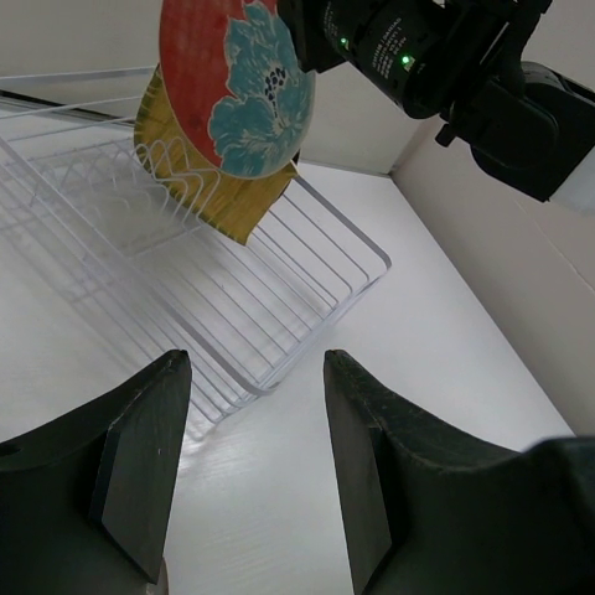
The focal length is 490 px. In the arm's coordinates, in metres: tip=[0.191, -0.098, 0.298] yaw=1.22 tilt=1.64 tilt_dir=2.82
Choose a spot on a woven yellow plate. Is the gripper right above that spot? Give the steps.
Woven yellow plate: at (233, 203)
Where the gripper would land: (79, 581)
Gap right in the image ≈ 0.062 m
Gap up in the image ≈ 0.387 m
Image right, in the arm's axes = (cos(yaw), sin(yaw)) = (cos(1.22), sin(1.22)) = (0.344, 0.939)
Image up, in the arm's axes = (-sin(yaw), cos(yaw)) = (-0.939, 0.344)
Move = gap right × image right + gap up × image up = 0.062 × (0.344, 0.939) + 0.387 × (-0.939, 0.344) = (-0.342, 0.191) m
Target = tip + move = (0.191, -0.098) + (-0.342, 0.191) = (-0.151, 0.093) m
Length of the move = √((-0.342)² + 0.191²) = 0.392 m
Lined up (within 0.02 m)? 0.392 ≥ 0.02, so no
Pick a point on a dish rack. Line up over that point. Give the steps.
Dish rack: at (153, 278)
Where the gripper would land: (79, 581)
Gap right in the image ≈ 0.001 m
Gap up in the image ≈ 0.305 m
Image right, in the arm's axes = (cos(yaw), sin(yaw)) = (cos(1.22), sin(1.22)) = (0.344, 0.939)
Image up, in the arm's axes = (-sin(yaw), cos(yaw)) = (-0.939, 0.344)
Move = gap right × image right + gap up × image up = 0.001 × (0.344, 0.939) + 0.305 × (-0.939, 0.344) = (-0.286, 0.106) m
Target = tip + move = (0.191, -0.098) + (-0.286, 0.106) = (-0.095, 0.008) m
Length of the move = √((-0.286)² + 0.106²) = 0.305 m
Lined up already (within 0.02 m)? 0.305 ≥ 0.02, so no
